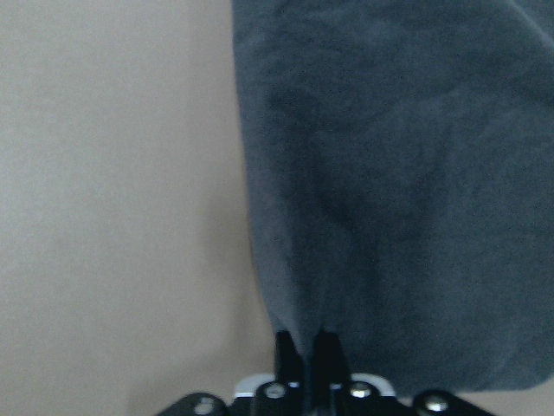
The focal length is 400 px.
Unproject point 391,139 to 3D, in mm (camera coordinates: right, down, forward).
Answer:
(52, -32, 182)

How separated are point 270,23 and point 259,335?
131 millimetres

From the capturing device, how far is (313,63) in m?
0.176

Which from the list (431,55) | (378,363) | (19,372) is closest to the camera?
(19,372)

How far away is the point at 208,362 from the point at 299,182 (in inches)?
3.20

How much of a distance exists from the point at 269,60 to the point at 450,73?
8.8 cm

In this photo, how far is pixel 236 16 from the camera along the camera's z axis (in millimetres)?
169

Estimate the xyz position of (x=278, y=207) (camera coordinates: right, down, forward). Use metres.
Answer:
(0.000, -0.001, 0.164)

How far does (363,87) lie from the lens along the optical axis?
18.2 centimetres

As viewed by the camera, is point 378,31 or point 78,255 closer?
point 78,255

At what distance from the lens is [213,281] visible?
16.2cm

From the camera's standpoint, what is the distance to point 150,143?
0.521 feet

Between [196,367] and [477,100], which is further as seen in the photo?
[477,100]

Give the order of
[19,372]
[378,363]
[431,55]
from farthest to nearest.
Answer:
[431,55]
[378,363]
[19,372]

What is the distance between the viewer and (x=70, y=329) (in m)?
0.148

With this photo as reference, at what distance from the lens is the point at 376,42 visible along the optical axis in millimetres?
184

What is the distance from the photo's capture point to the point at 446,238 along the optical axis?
0.178m

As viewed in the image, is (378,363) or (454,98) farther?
(454,98)

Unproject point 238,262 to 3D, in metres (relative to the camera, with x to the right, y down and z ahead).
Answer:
(-0.016, 0.021, 0.165)

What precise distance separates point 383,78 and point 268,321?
12.0cm

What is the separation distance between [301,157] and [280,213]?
0.026 metres

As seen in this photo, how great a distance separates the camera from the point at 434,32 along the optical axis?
18.9 centimetres

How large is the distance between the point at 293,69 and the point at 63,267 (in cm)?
12.0
